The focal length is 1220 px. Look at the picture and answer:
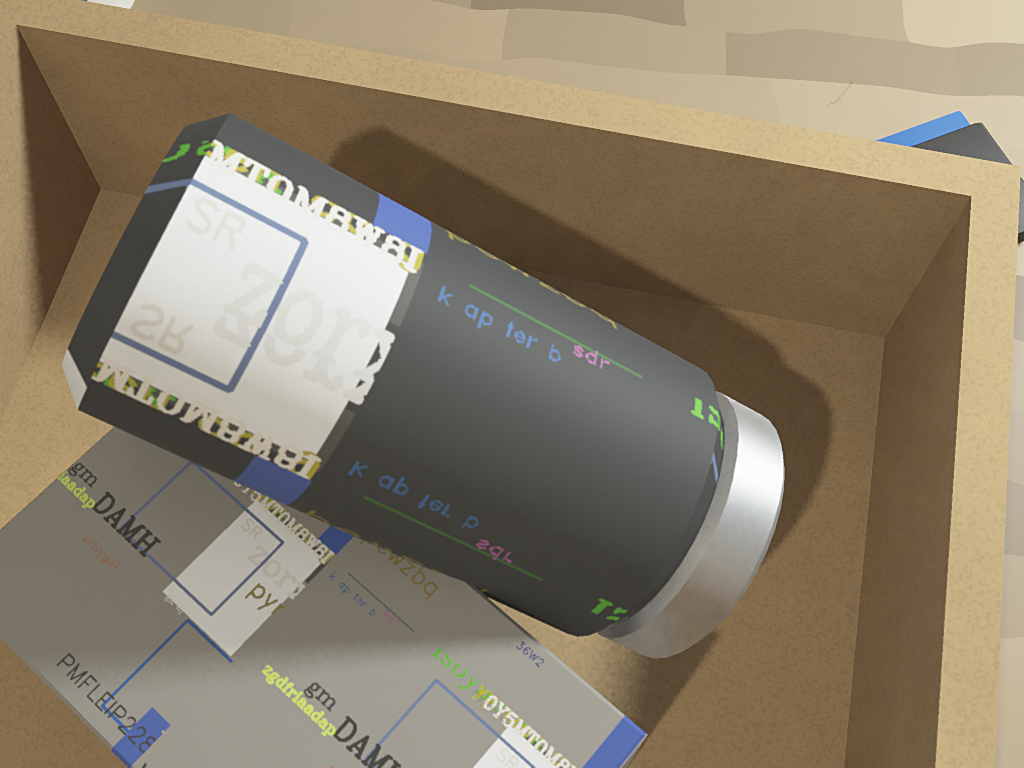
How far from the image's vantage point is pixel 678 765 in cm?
30.1

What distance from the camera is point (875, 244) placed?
313mm

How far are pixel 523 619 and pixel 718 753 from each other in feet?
0.192

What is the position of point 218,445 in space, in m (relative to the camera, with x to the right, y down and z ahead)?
(-0.052, 0.011, 0.218)

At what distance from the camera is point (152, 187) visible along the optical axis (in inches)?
8.17

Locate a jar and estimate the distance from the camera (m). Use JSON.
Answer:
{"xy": [424, 396], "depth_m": 0.215}

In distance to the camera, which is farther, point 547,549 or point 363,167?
point 363,167

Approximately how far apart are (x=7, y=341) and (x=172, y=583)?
0.420ft

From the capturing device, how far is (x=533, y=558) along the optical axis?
229 mm

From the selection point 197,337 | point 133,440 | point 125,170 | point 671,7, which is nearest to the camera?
point 197,337

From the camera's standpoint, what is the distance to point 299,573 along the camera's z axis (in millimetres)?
242

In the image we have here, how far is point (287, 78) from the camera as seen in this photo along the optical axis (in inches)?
11.94

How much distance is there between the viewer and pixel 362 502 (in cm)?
22.4

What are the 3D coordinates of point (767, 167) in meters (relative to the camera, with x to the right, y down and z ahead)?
(0.062, -0.052, 0.294)

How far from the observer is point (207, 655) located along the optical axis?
234 millimetres

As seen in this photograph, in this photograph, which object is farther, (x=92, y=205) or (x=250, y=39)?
(x=92, y=205)

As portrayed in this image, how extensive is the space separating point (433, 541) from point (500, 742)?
3.9cm

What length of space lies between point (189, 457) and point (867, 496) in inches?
7.44
